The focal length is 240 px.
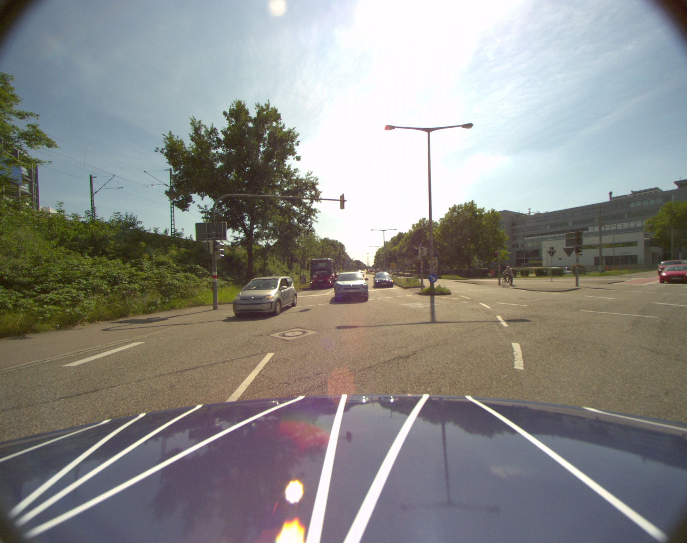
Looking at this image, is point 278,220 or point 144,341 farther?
point 278,220

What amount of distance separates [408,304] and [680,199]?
12740cm

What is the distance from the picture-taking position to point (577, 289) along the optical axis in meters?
17.9

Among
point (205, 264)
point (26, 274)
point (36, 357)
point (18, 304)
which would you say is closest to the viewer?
point (36, 357)

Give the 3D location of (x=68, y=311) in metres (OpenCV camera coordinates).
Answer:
(-9.37, 1.27, 8.17)

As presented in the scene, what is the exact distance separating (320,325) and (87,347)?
19.1ft

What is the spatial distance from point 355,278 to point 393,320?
695 cm

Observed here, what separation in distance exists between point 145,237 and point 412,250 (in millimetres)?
47743

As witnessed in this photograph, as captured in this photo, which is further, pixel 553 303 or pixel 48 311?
pixel 553 303

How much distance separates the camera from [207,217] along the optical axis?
29.6 metres

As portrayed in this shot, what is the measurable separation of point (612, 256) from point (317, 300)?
10406 cm

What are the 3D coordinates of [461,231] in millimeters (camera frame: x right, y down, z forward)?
(23556, -8626, 48850)

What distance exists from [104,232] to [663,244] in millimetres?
114411

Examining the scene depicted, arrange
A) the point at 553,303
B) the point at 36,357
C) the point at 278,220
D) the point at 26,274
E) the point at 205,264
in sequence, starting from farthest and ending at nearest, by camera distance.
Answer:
the point at 278,220, the point at 205,264, the point at 553,303, the point at 26,274, the point at 36,357

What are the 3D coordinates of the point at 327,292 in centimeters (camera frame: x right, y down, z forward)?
(-144, 155, 1992)

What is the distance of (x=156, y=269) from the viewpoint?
13.5 meters

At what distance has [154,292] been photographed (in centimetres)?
1179

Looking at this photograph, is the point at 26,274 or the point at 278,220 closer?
the point at 26,274

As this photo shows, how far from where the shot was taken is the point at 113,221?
17.3 meters

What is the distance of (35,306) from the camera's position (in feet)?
25.9

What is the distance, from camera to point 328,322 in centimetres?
790

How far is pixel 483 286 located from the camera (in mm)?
23255

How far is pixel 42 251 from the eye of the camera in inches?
356
